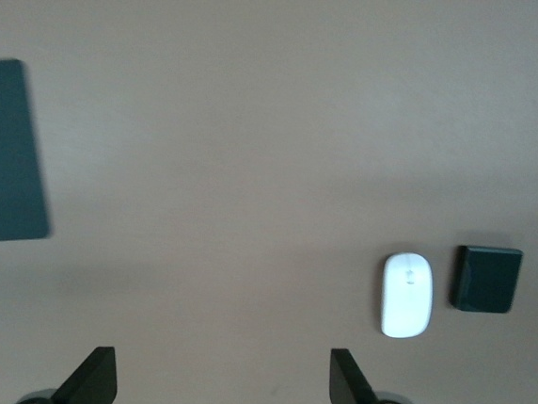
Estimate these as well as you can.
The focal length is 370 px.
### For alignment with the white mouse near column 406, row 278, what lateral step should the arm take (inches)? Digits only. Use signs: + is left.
-8.2

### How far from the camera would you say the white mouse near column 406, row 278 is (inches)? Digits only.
17.6

